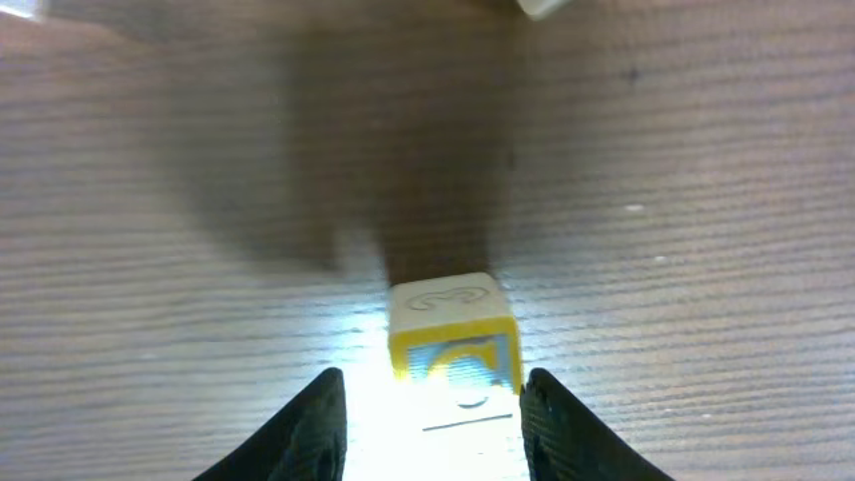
> Please report the distance between the fingertips and the blue-faced cube at pixel (452, 322).
17 millimeters
